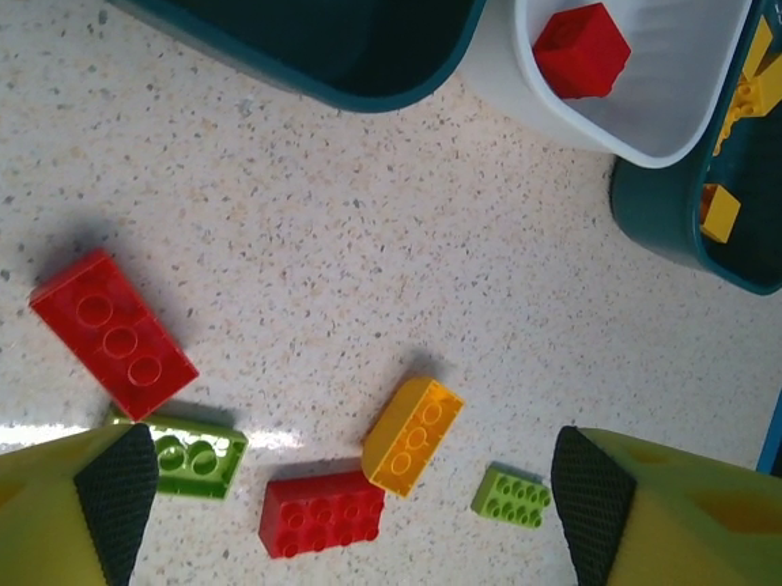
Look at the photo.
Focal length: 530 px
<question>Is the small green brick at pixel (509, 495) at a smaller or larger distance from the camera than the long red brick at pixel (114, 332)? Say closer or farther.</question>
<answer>farther</answer>
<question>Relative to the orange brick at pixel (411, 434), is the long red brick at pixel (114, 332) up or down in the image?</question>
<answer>up</answer>
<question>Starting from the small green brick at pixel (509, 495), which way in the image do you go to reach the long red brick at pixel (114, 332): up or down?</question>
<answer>up</answer>
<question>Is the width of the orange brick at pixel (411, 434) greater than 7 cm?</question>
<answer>no</answer>
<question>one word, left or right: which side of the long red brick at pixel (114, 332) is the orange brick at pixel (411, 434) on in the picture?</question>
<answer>right</answer>
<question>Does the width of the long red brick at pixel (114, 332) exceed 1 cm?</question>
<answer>yes</answer>
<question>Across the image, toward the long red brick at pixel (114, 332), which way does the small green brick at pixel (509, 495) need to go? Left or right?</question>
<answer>left</answer>
